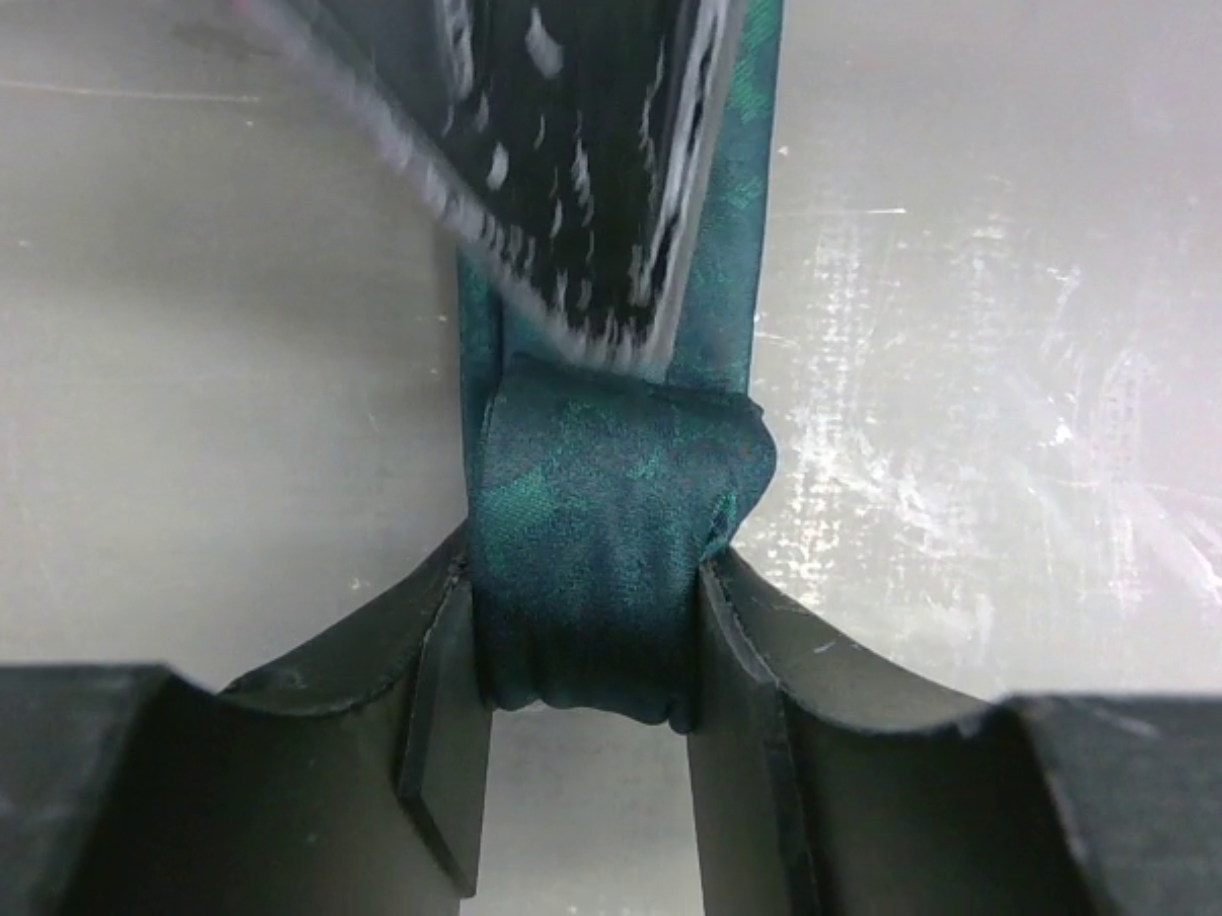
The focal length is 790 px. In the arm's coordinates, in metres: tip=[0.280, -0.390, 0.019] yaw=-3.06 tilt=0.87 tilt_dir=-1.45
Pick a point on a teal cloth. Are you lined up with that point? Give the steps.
Teal cloth: pixel (606, 481)
Spot straight below the gripper: (589, 532)
Error right in the image ≈ 0.005 m
Error up in the image ≈ 0.013 m
Image right, in the arm's axes = (cos(yaw), sin(yaw)) = (cos(-3.06), sin(-3.06)) = (-0.997, -0.082)
Image up, in the arm's axes = (-sin(yaw), cos(yaw)) = (0.082, -0.997)
Move = error right × image right + error up × image up = 0.005 × (-0.997, -0.082) + 0.013 × (0.082, -0.997) = (-0.004, -0.013) m
Goal = tip + move = (0.280, -0.390) + (-0.004, -0.013) = (0.276, -0.403) m
Length of the move = √((-0.004)² + (-0.013)²) = 0.014 m
Lined up (within 0.02 m)? 0.014 < 0.02, so yes
